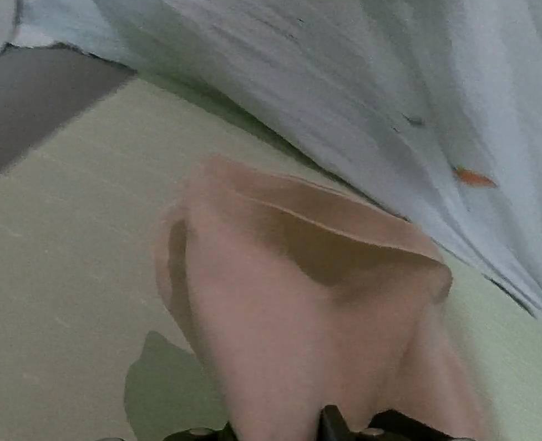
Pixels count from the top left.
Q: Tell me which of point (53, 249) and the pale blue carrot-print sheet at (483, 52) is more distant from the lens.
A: pale blue carrot-print sheet at (483, 52)
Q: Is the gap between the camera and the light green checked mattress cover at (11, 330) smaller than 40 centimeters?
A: Yes
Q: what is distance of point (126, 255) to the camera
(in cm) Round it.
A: 31
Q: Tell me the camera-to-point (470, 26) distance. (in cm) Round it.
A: 39
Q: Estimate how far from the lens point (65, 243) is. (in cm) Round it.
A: 28
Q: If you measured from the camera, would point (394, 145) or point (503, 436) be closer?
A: point (503, 436)
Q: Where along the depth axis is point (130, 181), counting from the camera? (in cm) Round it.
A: 36
